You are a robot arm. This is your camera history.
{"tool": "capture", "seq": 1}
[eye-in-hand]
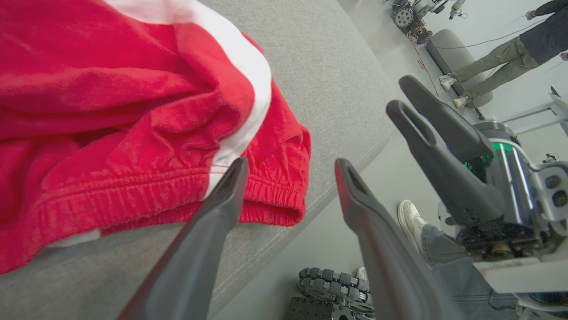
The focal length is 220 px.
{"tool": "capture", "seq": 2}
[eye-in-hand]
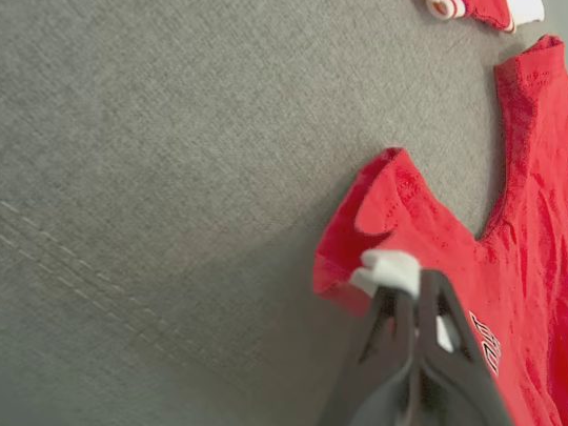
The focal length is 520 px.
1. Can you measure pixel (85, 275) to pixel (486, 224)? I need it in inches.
approximately 8.0 inches
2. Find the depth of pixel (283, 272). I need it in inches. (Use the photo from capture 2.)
approximately 7.6 inches
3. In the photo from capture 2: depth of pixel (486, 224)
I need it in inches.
approximately 10.8 inches
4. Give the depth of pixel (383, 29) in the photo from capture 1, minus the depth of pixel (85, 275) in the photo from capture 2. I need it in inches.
75.6 inches
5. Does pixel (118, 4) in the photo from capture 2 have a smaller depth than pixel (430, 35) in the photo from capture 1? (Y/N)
Y
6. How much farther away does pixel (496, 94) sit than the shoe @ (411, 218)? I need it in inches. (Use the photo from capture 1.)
approximately 57.4 inches
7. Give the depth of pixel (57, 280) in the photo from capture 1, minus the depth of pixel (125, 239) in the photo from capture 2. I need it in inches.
-2.9 inches
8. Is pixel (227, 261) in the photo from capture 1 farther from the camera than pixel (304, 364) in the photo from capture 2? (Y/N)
N
